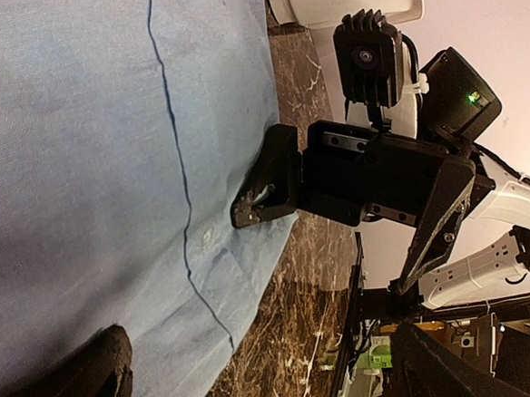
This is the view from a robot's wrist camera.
The left-right offset of the blue cloth @ (102, 143) with respect to the end effector is 55 mm left.
The gripper's remaining advance to be level with the blue cloth @ (102, 143) is 32 mm.
In the gripper's frame, the blue cloth @ (102, 143) sits relative to its pointing line, up or down, at 59 mm up.
